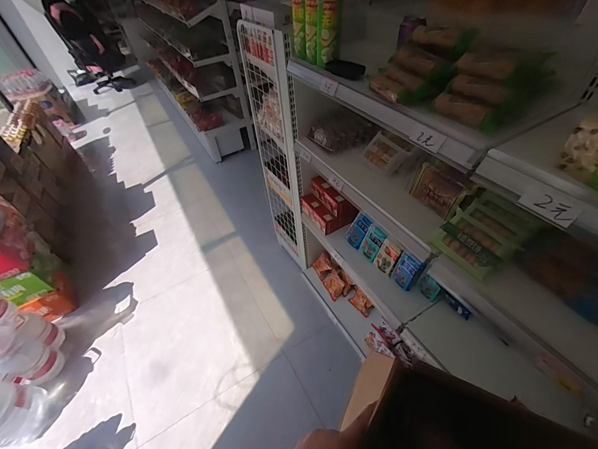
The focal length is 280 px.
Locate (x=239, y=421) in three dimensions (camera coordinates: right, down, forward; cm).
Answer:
(-29.6, 98.1, 138.2)

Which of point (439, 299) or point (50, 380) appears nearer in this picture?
point (439, 299)

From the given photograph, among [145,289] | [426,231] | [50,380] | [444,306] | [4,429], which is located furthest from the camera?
[145,289]

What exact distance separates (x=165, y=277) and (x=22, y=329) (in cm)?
72.6

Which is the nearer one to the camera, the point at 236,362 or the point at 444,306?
the point at 444,306

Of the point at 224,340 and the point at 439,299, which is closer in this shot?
the point at 439,299

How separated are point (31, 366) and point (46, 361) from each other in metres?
0.058

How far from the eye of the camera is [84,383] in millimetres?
1509

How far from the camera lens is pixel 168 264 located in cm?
199.5

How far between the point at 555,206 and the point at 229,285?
1749mm

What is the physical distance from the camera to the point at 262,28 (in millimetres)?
1006

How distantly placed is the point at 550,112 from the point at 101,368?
7.129 ft

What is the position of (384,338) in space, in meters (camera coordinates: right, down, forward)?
(0.423, 0.561, 1.370)

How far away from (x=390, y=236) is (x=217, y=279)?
128.3 cm

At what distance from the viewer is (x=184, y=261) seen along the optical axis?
200.5 centimetres

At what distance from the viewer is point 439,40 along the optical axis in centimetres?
59.5

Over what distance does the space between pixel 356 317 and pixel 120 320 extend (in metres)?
1.454

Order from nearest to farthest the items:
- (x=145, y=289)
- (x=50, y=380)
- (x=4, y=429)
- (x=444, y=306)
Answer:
(x=444, y=306) → (x=4, y=429) → (x=50, y=380) → (x=145, y=289)

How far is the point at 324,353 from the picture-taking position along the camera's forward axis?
5.084 ft

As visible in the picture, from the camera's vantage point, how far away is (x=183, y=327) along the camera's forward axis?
1.706 meters

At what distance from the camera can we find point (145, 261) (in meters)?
2.035

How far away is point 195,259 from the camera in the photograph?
6.636ft

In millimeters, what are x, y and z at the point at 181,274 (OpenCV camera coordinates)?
(-819, 348, 1932)
